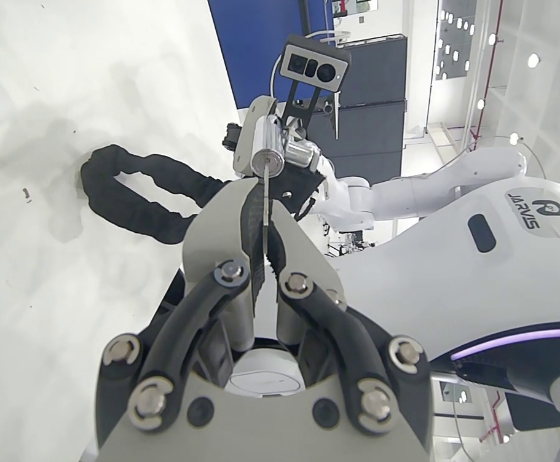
1. Which of the spot at (131,213) and the point seen at (267,161) is at the front, depth-wise?
point seen at (267,161)
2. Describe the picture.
A two-fingered gripper points at a shiny metal cylinder in a bright room, with a white robot body on the right and a black sleeved loop over a pale surface on the left.
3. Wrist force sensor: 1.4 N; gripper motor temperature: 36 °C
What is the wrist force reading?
The wrist force sensor reads 1.4 N.
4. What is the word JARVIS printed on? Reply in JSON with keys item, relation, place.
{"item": "word JARVIS", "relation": "on", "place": "white robot body"}
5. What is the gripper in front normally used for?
It is used for grasping and holding objects.
